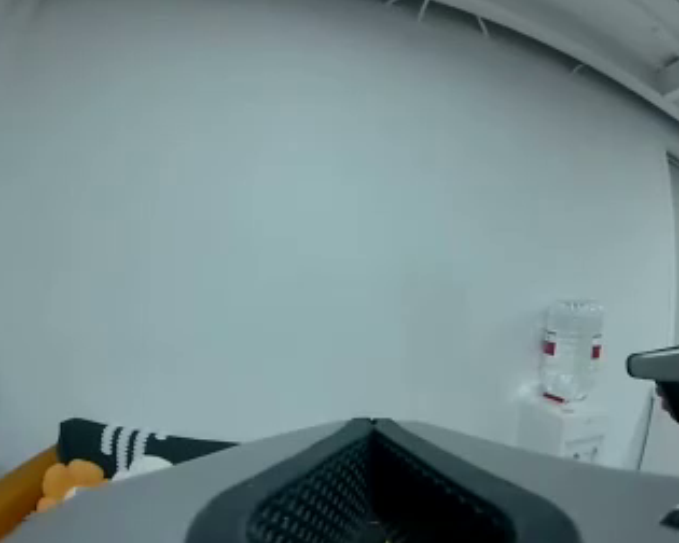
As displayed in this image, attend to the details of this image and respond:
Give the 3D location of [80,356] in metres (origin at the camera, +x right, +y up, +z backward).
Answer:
(-1.008, -0.337, -1.090)

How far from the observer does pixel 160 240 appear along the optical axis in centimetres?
116.5

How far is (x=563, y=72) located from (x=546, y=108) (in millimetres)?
388

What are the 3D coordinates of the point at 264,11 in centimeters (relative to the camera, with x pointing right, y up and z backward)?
(-37.8, 122.4, -128.2)

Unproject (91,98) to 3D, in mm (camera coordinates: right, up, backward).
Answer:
(-1101, 744, -1151)

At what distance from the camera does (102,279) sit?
1124 millimetres

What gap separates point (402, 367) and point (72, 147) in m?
1.65

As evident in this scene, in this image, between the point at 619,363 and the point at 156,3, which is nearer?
the point at 156,3

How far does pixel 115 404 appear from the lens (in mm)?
1097

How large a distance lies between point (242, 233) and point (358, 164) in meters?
0.54

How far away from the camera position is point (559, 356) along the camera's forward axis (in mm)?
1225

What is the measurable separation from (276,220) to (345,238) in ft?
0.90

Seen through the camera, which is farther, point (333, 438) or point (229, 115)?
point (229, 115)

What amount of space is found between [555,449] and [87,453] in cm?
180.2

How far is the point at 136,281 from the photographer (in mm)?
1144

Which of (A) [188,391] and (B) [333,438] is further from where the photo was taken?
(A) [188,391]

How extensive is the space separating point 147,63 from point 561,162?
207.8 cm

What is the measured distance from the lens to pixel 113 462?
99.1 cm

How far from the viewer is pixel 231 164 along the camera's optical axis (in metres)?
1.22

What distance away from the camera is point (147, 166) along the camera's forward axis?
1174 mm

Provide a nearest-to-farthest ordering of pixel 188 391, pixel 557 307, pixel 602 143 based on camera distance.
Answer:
pixel 188 391 < pixel 557 307 < pixel 602 143

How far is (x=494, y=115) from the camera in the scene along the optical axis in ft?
4.62

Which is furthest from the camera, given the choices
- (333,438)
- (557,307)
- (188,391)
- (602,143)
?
(602,143)
